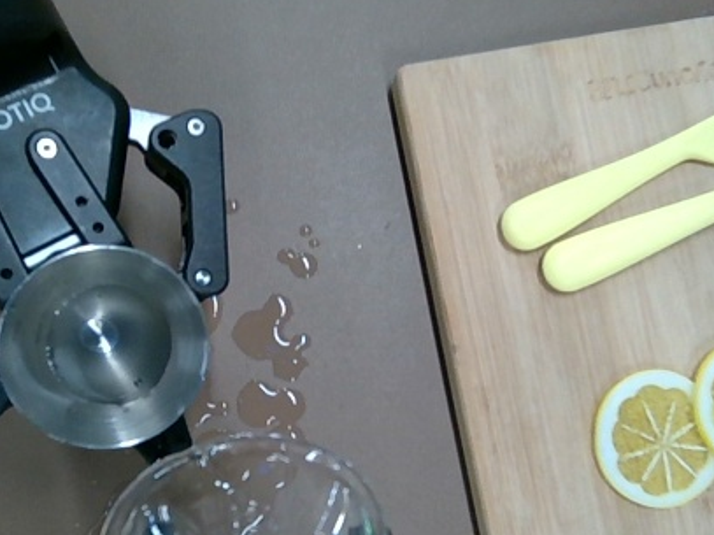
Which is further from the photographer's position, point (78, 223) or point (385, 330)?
point (385, 330)

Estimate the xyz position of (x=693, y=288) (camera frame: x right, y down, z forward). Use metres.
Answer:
(0.148, 0.010, 0.309)

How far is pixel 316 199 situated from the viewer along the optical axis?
1.025ft

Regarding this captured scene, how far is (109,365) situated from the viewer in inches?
6.12

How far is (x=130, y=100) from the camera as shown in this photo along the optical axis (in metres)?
0.308

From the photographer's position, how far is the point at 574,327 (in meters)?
0.300

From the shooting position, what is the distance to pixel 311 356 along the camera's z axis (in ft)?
0.992

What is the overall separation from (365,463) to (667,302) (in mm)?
151

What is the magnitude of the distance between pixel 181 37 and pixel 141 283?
19.5cm

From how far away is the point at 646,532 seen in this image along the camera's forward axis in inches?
11.49

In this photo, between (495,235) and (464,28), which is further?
(464,28)

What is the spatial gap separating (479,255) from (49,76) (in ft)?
0.614

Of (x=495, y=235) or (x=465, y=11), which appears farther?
(x=465, y=11)

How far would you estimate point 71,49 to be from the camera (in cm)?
18.2

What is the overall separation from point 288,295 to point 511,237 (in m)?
0.100

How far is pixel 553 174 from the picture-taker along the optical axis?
308 millimetres

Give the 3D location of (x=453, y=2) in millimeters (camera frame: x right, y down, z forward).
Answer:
(45, -125, 333)

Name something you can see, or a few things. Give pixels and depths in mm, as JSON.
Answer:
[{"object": "steel jigger", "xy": [100, 344], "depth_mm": 155}, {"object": "brown table", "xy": [325, 49], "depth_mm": 323}]
